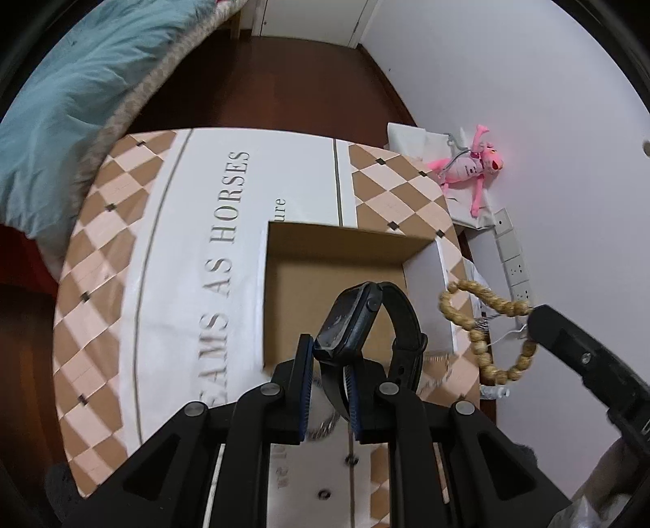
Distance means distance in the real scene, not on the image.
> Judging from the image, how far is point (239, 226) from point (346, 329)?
217 millimeters
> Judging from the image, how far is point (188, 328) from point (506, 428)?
1038 millimeters
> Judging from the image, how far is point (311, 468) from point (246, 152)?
396 millimeters
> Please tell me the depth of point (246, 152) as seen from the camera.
303 millimeters
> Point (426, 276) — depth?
258 millimeters
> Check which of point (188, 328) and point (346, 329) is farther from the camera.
point (188, 328)
